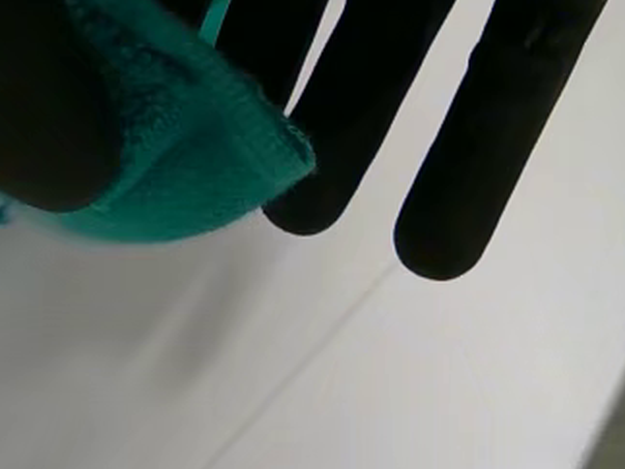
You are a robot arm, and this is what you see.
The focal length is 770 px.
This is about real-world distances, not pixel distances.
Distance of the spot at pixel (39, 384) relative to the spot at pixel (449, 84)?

0.224 metres

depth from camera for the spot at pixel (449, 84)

0.339 metres

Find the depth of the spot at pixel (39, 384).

0.183 metres

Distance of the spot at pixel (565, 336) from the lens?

0.359 metres

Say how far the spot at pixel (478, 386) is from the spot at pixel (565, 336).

0.072 metres

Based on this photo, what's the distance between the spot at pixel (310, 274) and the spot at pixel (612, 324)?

0.198 metres

